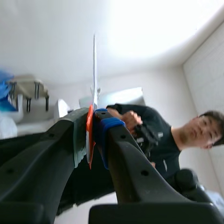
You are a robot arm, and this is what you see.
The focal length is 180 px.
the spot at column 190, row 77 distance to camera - 2.21 meters.
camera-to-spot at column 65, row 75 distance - 2.02 meters.
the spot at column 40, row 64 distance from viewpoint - 1.70 meters.
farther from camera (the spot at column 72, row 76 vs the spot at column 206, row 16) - The spot at column 72, row 76.
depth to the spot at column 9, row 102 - 1.86 meters.
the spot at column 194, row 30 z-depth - 1.62 meters.
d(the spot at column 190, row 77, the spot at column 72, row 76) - 1.41 meters.
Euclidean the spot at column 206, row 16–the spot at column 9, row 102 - 1.98 meters.
